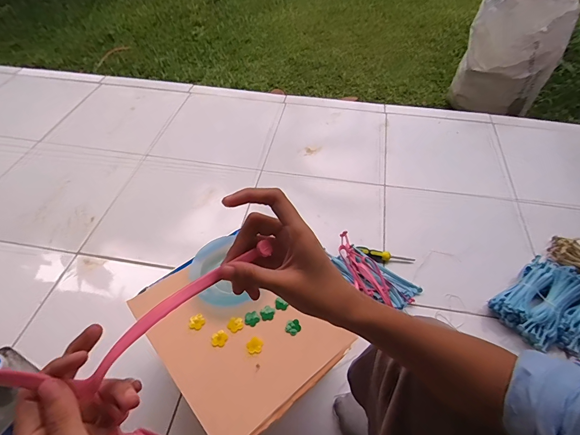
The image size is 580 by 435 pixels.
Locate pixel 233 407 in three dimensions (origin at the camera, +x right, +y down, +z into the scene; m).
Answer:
(-0.075, 0.254, 0.456)

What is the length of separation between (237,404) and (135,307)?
218 millimetres

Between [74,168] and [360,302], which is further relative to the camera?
[74,168]

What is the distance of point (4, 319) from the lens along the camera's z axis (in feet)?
2.56

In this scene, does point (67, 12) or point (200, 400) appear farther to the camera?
point (67, 12)

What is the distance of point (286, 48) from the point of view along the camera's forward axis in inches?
79.04

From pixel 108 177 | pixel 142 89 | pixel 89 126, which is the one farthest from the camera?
pixel 142 89

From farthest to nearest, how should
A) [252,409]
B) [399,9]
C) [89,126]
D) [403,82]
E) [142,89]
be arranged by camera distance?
[399,9], [403,82], [142,89], [89,126], [252,409]

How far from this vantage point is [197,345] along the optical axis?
0.51 metres

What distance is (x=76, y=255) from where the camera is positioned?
34.80 inches

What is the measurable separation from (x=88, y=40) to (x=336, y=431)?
2353 mm

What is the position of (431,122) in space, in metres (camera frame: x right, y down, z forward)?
(0.499, -0.332, 1.169)

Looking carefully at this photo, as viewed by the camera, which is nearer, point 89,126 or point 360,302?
point 360,302

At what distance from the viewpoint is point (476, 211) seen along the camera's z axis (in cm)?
99.1

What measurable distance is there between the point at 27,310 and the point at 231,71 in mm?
1495

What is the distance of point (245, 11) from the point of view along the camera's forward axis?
2.28 metres

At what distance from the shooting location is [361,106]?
1.24m

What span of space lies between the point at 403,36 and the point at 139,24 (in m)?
1.62

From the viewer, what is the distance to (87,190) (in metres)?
1.02

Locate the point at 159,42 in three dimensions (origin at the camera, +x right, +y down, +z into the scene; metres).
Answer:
(-0.746, -1.008, 1.981)

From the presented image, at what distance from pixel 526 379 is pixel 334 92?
66.50 inches

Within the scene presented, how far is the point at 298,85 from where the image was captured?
1.81m

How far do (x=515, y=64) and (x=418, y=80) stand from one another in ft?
1.82
